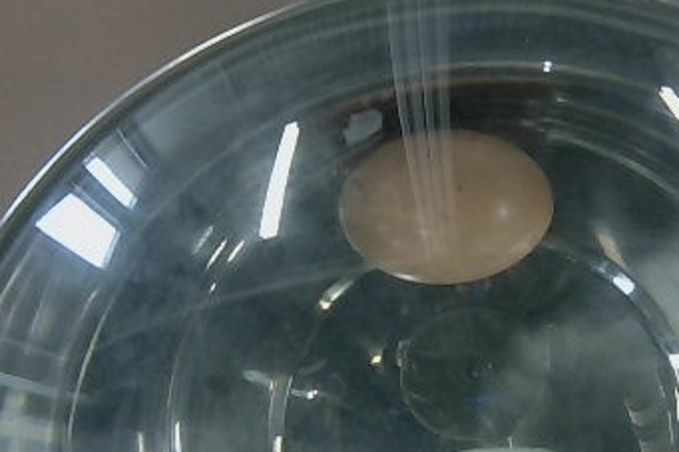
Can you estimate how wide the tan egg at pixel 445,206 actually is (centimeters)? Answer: 6.0 centimeters.
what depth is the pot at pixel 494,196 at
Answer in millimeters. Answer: 255 millimeters.
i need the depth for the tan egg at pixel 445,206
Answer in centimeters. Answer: 25.5 centimeters.
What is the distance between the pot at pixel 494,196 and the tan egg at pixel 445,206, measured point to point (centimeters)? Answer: 1.4 centimeters.
